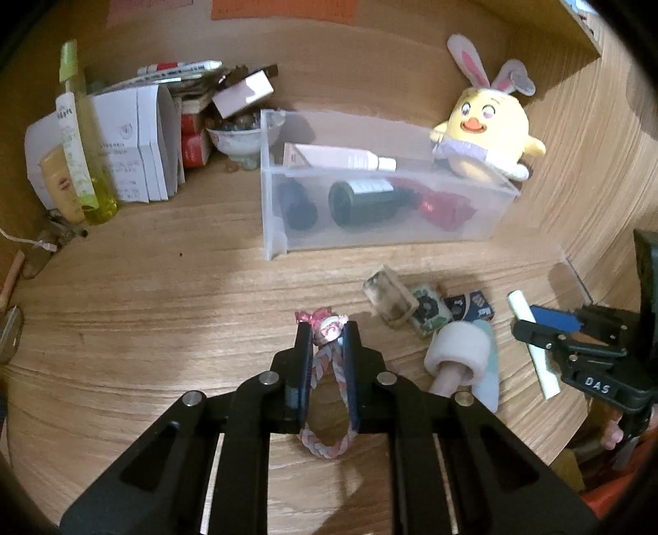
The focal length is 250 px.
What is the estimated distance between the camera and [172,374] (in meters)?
0.12

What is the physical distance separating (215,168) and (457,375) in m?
0.34

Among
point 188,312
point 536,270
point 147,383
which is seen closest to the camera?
point 147,383

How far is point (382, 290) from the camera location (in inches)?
6.68

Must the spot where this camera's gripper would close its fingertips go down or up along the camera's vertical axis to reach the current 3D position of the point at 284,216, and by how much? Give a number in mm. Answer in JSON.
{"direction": "up", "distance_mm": 69}

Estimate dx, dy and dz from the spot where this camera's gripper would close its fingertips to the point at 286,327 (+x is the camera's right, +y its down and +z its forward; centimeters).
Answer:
(-2.7, 0.5, 2.8)

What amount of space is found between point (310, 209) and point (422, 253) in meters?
0.12

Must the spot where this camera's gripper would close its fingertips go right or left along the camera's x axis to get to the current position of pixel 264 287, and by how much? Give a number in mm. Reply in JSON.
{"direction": "left", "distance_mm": 46}

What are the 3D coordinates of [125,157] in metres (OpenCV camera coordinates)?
(-0.213, -0.113, 0.181)

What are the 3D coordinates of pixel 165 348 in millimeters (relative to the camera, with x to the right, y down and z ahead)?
(-106, 53, 132)

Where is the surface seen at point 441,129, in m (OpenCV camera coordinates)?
(0.208, -0.253, 0.386)

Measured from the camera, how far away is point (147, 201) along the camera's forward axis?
0.730 ft

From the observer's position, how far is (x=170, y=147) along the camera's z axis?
213mm

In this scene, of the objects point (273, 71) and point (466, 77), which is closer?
point (273, 71)

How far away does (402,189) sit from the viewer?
0.574ft

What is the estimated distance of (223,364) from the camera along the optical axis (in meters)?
0.13

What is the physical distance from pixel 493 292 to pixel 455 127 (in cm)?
29.2

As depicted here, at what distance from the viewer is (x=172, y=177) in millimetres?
234

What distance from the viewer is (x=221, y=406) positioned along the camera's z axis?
67 millimetres

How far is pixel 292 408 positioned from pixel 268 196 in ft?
0.41

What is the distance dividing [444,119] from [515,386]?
0.46 m

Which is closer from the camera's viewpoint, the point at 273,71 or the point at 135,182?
the point at 135,182

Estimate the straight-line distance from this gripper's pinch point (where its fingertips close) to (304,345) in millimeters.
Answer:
36

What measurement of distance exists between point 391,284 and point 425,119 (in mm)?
386

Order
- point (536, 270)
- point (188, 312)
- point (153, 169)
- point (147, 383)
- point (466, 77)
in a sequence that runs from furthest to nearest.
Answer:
point (466, 77) → point (536, 270) → point (153, 169) → point (188, 312) → point (147, 383)

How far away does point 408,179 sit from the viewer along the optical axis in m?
0.17

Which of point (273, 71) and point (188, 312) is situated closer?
point (188, 312)
